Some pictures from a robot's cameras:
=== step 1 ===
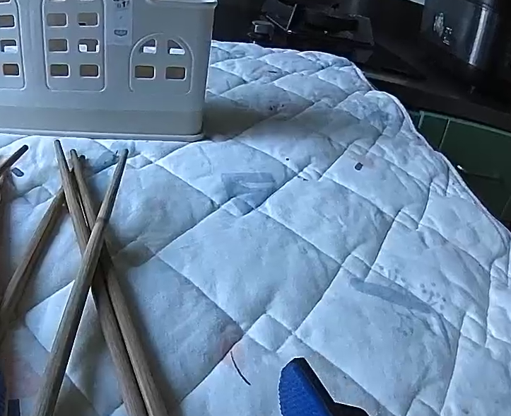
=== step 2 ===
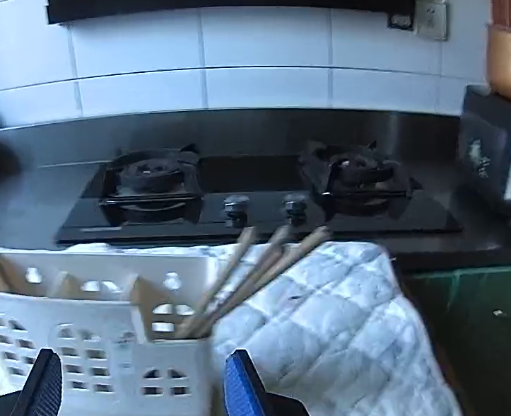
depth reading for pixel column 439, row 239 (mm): 726
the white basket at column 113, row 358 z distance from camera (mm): 293
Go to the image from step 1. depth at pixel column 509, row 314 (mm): 232
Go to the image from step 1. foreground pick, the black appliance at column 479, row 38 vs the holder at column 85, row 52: holder
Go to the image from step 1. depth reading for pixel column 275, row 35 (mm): 809
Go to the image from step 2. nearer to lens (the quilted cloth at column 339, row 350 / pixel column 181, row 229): quilted cloth at column 339, row 350
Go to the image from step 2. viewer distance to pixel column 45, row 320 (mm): 278
